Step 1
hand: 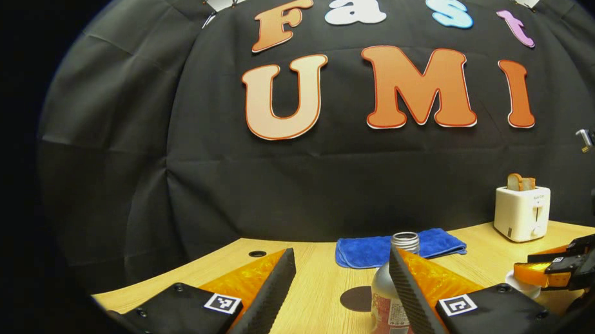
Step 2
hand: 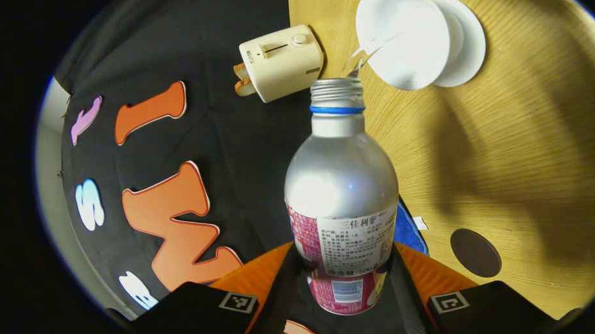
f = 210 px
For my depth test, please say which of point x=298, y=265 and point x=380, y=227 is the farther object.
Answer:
Between point x=298, y=265 and point x=380, y=227, the greater distance from the camera belongs to point x=298, y=265.
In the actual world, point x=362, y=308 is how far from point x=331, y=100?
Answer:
The distance from point x=362, y=308 to point x=331, y=100 is 16.2 cm.
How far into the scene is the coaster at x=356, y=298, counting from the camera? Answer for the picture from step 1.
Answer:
Along the camera's viewing axis, the coaster at x=356, y=298 is 28.3 cm out.
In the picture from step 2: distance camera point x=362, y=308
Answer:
Point x=362, y=308 is at a depth of 11.6 cm.
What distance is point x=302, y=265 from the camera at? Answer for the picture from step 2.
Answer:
Point x=302, y=265 lies at roughly 12.5 cm from the camera.
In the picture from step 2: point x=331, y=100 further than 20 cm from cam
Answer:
Nope.
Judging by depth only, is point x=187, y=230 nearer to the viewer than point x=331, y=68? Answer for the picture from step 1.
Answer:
Nope.
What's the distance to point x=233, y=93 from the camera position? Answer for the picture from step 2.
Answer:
The distance between the lens and point x=233, y=93 is 51.8 cm.
